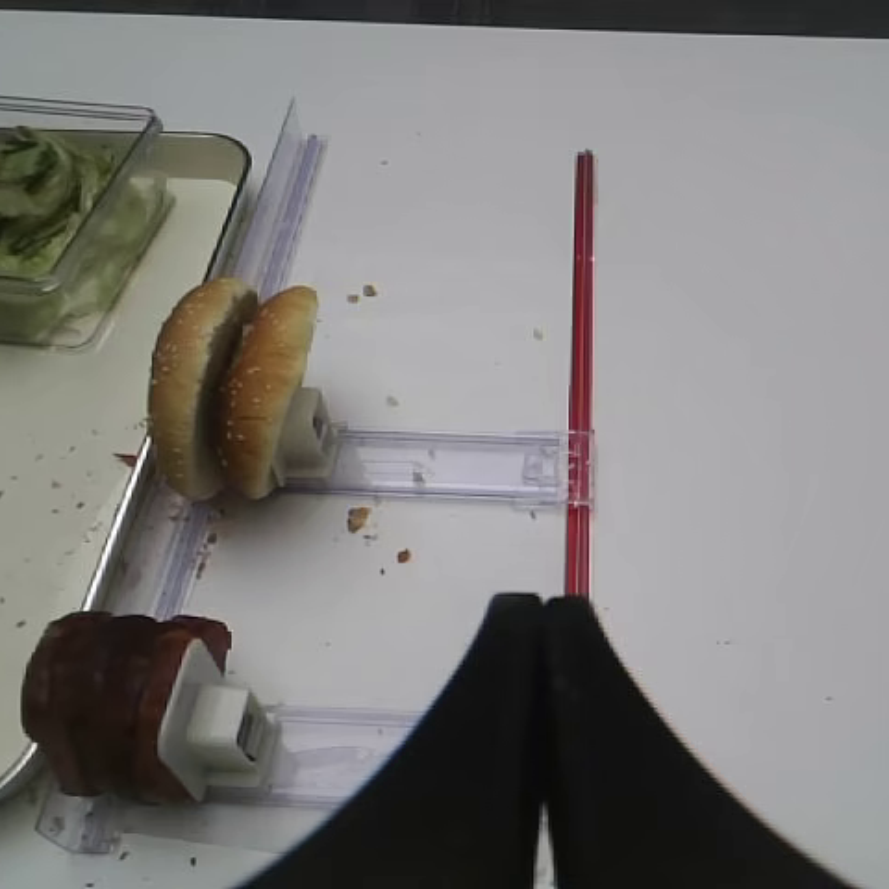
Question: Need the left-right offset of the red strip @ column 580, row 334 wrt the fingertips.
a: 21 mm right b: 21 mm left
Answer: a: 21 mm right

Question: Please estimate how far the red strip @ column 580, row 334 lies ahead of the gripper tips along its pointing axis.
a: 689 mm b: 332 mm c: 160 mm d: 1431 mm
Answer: b: 332 mm

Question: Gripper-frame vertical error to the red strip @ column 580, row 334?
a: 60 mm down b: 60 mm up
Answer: a: 60 mm down

